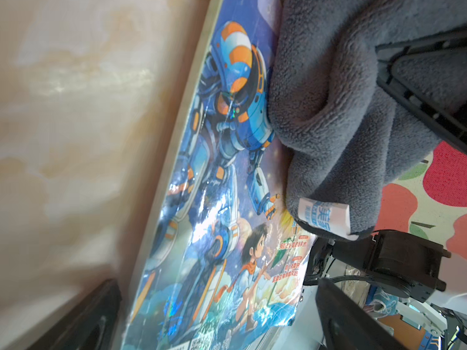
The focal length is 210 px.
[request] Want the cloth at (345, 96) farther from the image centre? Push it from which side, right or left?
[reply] left
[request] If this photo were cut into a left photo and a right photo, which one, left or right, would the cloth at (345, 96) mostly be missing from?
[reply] left
